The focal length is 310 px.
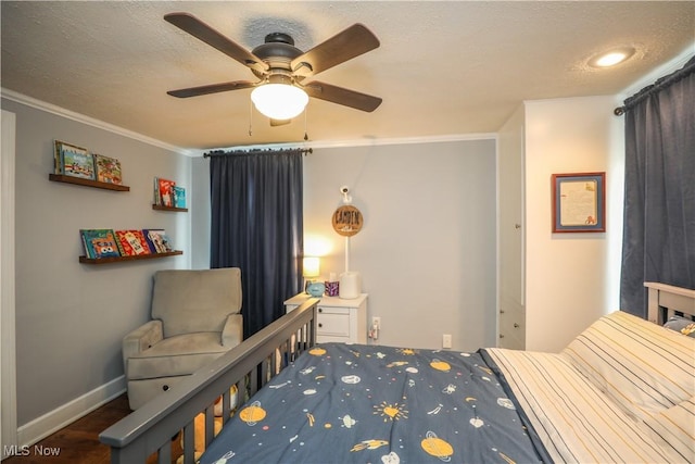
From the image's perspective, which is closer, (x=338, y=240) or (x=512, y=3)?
(x=512, y=3)

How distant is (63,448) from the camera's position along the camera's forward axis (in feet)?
6.61

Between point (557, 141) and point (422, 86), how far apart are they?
3.41ft

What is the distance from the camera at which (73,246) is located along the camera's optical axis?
236 cm

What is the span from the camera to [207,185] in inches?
139

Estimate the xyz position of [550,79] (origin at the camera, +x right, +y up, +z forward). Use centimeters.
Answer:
(123, 93, 188)

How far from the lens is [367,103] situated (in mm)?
1573

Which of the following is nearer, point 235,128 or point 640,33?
point 640,33

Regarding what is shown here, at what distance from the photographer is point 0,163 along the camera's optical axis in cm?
189

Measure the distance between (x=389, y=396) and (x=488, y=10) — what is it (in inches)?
65.1

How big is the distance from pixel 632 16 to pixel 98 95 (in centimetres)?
298

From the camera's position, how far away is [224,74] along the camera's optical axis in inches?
71.4

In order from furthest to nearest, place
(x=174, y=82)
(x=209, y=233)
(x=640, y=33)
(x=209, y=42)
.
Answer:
(x=209, y=233) → (x=174, y=82) → (x=640, y=33) → (x=209, y=42)

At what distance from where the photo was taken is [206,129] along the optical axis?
280 centimetres

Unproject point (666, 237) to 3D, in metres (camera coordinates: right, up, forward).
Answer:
(1.76, -0.03, 1.71)

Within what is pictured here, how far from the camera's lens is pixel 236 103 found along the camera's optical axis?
223cm

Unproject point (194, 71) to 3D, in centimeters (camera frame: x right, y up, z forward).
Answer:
(-87, 92, 177)

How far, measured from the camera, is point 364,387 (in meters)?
1.36

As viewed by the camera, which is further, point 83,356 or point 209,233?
point 209,233

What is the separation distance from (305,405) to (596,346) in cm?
133

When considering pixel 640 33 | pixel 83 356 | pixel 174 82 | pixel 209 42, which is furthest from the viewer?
pixel 83 356

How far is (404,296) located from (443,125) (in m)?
1.65

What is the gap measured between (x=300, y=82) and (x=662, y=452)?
190 centimetres
